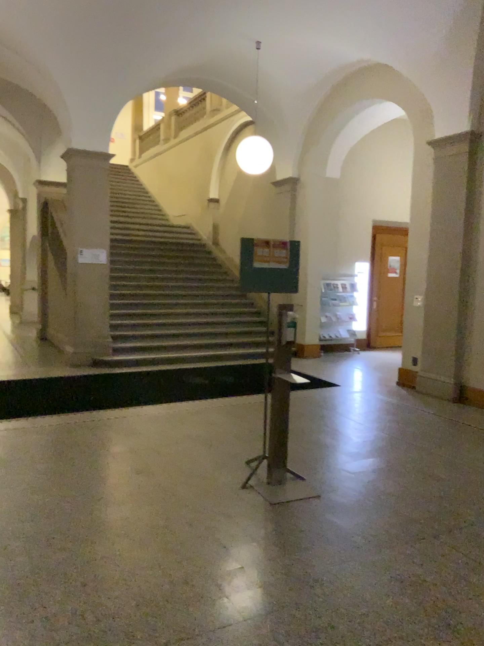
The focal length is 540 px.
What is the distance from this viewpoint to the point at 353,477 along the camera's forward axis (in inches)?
162

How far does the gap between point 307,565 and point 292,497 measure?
2.74ft

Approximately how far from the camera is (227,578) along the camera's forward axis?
276 cm

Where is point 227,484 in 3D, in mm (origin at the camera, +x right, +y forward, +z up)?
(-103, 3926, -1229)

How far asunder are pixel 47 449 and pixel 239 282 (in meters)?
2.18

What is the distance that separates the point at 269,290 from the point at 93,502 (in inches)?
75.9

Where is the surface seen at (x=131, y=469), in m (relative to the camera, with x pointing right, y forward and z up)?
(-0.85, 4.16, -1.19)

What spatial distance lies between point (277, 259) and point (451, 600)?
2416 millimetres

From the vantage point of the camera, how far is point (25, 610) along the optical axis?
2.45 m

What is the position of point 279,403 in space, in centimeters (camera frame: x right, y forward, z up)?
(28, 385, -63)

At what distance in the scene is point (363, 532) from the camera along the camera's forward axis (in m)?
3.26

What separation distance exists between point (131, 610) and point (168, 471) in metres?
1.69

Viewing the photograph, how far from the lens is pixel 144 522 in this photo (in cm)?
330

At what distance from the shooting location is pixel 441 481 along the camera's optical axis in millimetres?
4074

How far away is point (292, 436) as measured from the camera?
4969 millimetres

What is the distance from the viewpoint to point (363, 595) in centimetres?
264

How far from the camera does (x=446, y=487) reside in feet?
13.1
